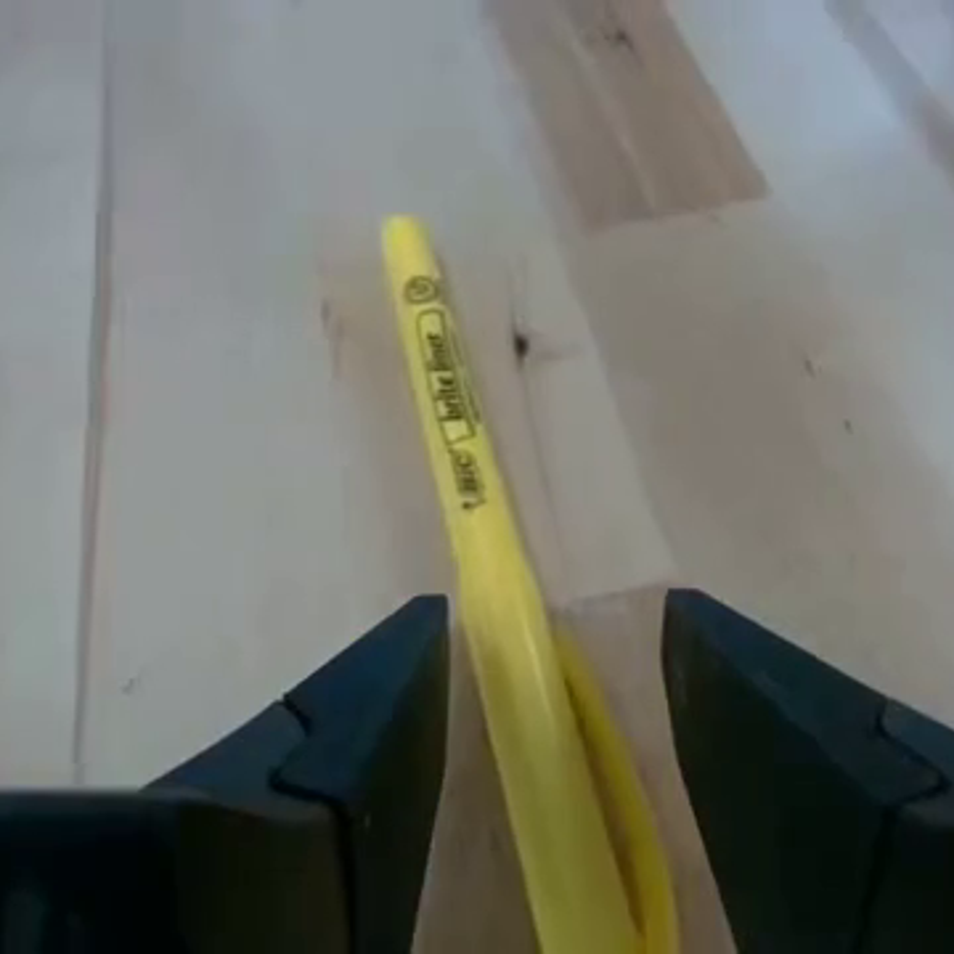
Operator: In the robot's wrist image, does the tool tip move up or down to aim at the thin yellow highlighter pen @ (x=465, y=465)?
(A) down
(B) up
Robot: B
